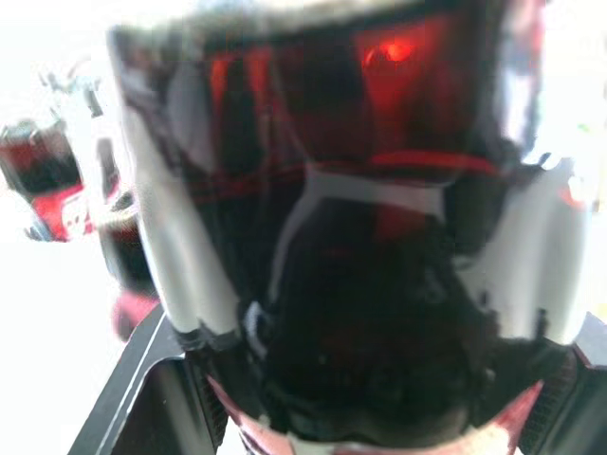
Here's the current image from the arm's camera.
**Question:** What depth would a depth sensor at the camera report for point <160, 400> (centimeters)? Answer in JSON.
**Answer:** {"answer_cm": 6.1}

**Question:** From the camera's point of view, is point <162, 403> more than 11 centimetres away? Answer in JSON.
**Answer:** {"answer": false}

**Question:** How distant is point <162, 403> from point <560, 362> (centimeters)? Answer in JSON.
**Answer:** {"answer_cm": 6.6}

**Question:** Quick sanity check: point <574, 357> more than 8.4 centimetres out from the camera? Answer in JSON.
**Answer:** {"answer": false}

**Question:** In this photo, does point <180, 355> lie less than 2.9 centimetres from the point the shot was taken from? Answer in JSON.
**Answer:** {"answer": false}

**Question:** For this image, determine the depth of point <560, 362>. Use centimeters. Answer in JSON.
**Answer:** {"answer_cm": 6.1}

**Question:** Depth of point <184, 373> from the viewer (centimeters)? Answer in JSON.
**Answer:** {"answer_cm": 6.3}

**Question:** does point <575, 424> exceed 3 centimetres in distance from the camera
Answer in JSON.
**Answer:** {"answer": true}

